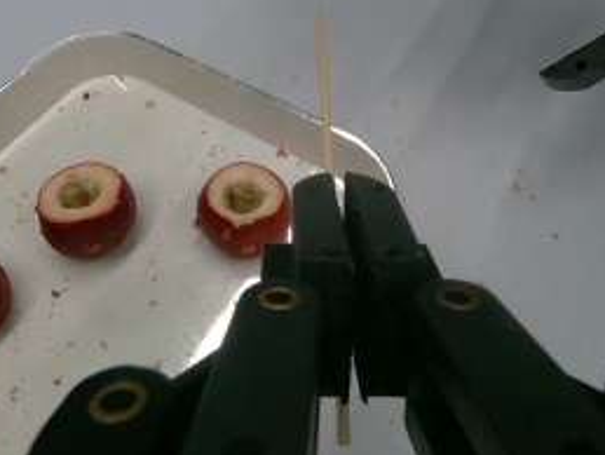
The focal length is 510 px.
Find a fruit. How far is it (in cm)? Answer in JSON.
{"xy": [87, 207], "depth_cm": 15.7}
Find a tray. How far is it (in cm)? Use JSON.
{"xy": [111, 99], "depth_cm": 20.8}
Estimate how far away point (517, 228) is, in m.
0.19
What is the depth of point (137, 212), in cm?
18.0
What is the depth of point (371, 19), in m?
0.25
